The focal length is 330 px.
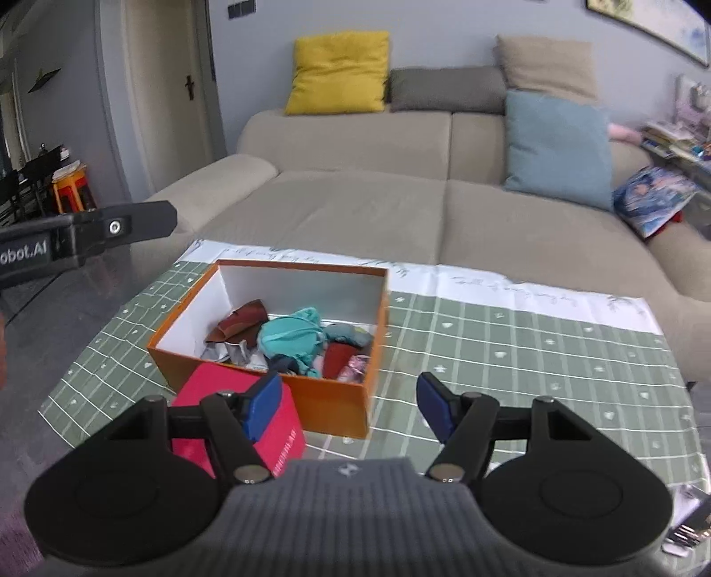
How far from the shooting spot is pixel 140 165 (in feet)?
6.627

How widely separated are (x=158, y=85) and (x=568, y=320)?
9.740 feet

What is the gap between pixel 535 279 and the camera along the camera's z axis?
0.631 meters

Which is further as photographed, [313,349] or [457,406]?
[313,349]

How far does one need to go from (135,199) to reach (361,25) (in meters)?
1.995

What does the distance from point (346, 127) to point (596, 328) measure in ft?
3.719

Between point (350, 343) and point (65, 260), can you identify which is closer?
point (65, 260)

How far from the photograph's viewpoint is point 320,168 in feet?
4.239

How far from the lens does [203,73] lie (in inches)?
88.80

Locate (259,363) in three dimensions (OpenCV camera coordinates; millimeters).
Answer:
(-134, 94, 473)

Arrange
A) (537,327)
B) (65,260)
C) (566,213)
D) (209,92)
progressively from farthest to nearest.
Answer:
(209,92)
(566,213)
(537,327)
(65,260)

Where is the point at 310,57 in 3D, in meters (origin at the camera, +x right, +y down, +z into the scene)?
(-0.174, -1.038, 1.146)

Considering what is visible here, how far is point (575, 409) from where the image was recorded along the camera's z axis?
0.379m

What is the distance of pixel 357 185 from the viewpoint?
107.6 centimetres

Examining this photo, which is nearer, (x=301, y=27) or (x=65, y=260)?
(x=65, y=260)

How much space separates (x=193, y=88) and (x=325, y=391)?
310.1 cm

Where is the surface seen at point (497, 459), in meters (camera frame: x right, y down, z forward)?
(0.178, 0.194, 0.343)

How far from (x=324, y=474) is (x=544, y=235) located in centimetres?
88.5

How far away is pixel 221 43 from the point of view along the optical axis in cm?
125.0

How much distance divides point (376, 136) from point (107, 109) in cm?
199.4

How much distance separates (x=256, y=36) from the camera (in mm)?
1200

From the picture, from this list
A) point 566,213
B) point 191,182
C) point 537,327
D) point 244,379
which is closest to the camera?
point 244,379

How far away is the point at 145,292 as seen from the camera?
67.0cm
